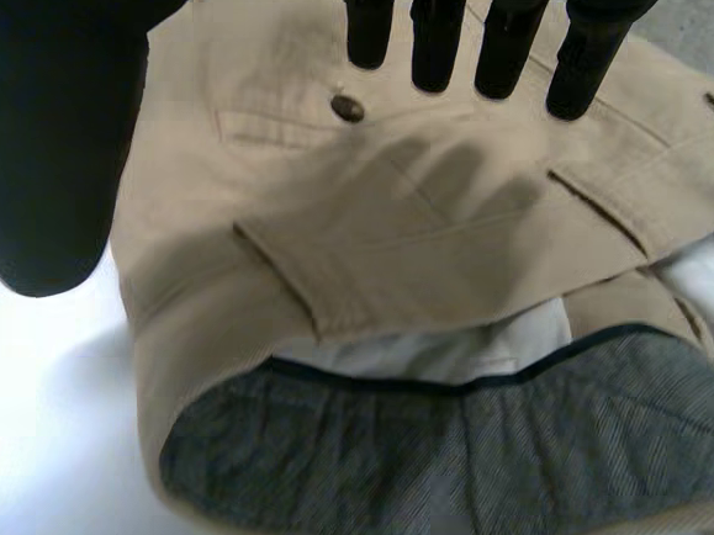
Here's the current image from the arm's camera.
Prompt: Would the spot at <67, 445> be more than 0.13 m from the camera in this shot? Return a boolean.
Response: true

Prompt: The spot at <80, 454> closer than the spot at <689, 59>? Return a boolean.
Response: true

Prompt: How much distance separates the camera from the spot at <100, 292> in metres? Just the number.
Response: 0.263

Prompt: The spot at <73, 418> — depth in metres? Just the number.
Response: 0.231

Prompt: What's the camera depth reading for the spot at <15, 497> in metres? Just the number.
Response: 0.210

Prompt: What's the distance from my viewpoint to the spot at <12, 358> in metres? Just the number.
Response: 0.239

